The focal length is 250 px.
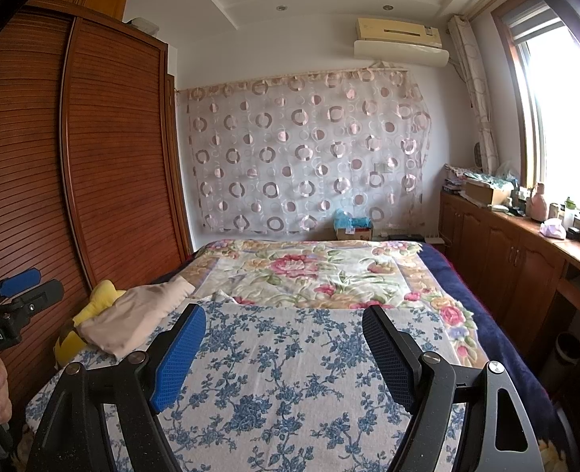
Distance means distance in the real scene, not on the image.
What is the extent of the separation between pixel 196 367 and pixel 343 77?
7.344 feet

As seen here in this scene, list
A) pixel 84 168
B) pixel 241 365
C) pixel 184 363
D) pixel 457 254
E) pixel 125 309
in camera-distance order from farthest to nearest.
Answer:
1. pixel 457 254
2. pixel 84 168
3. pixel 125 309
4. pixel 241 365
5. pixel 184 363

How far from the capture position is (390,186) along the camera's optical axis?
2.04 m

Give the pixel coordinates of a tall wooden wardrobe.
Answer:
[86,151]

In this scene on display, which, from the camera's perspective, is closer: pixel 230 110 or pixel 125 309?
pixel 125 309

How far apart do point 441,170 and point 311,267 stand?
1624mm

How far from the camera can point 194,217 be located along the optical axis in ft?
7.73

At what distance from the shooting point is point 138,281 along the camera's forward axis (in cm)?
101.4

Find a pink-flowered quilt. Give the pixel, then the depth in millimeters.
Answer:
[318, 271], 1226 millimeters

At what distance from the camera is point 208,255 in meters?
1.41

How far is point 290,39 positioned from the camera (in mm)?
1755

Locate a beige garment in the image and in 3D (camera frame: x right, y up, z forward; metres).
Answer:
(134, 319), at (-0.301, -0.159, 0.400)

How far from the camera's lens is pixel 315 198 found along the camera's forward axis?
2177 mm

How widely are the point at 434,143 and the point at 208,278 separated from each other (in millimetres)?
2104

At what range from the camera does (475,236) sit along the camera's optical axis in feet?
4.74

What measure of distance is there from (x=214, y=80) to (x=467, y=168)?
8.171 feet

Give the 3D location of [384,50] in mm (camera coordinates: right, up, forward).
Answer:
(794, 1544, 1552)

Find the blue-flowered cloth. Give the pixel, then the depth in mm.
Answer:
(294, 371), 331 mm

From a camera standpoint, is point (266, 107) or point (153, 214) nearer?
point (153, 214)

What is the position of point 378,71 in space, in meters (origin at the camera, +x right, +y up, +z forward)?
(0.776, 1.430, 1.741)

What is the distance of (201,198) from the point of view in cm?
229.4
